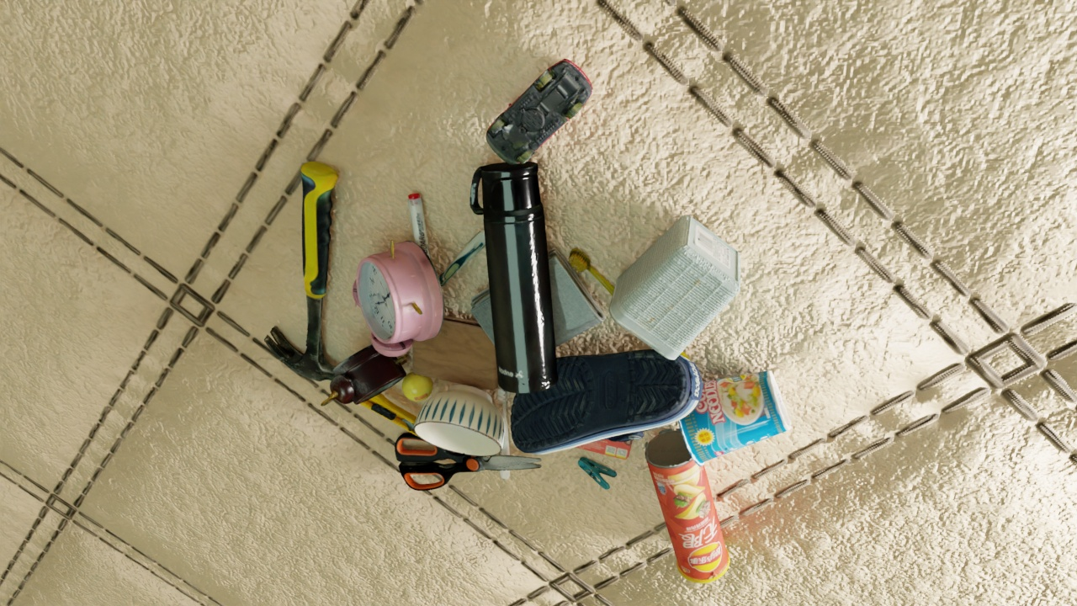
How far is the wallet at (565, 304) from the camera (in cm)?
89.2
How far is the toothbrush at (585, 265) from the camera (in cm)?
87.5
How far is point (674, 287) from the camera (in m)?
0.755
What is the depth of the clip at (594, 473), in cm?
103.4
